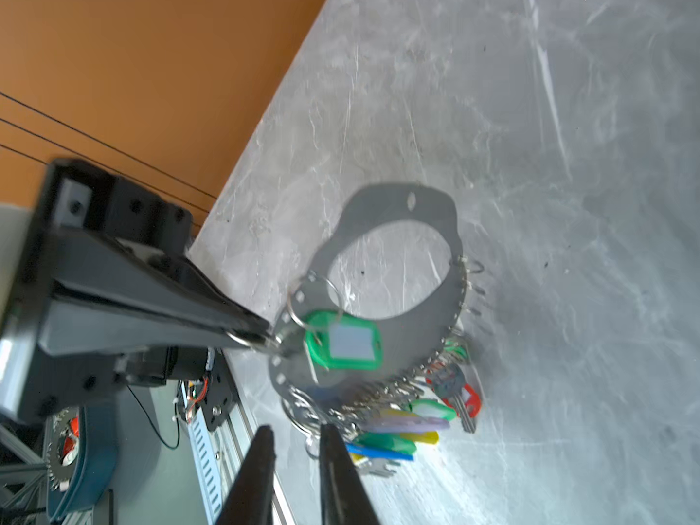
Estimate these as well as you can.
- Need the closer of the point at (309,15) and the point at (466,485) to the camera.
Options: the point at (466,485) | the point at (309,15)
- the point at (466,485)
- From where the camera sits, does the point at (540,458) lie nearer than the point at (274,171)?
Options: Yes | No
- Yes
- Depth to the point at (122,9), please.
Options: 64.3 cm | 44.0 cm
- 44.0 cm
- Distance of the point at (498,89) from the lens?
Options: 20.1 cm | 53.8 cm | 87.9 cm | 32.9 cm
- 32.9 cm
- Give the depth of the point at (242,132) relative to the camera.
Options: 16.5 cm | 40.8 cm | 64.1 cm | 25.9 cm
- 64.1 cm
